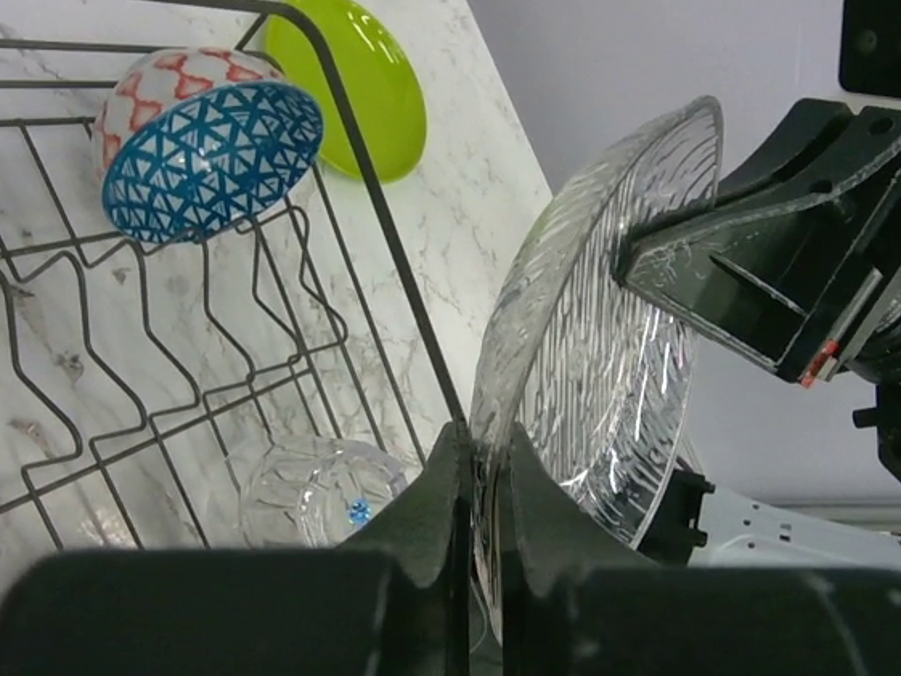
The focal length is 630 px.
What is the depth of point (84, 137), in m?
0.346
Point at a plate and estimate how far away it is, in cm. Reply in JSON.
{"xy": [384, 93], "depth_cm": 51.7}
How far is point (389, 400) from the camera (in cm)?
48.7
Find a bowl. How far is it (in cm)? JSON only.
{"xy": [203, 135], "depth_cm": 34.7}
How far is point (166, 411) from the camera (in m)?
0.357
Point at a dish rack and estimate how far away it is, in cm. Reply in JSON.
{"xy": [130, 358], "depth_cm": 34.8}
